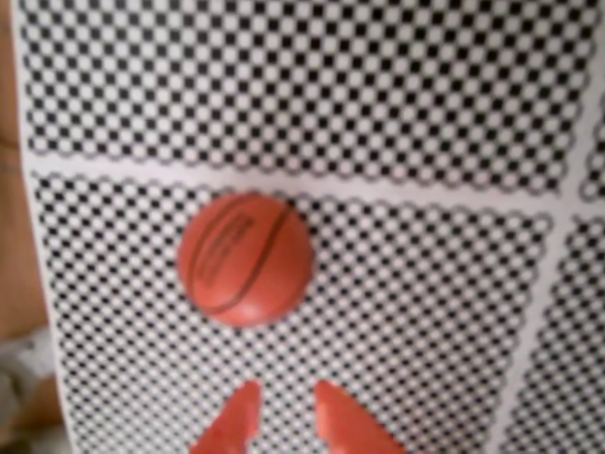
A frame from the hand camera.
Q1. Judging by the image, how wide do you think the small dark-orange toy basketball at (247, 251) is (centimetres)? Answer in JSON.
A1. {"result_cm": 5.6}

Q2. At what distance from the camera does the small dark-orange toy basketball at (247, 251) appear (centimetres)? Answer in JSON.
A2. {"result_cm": 12.5}

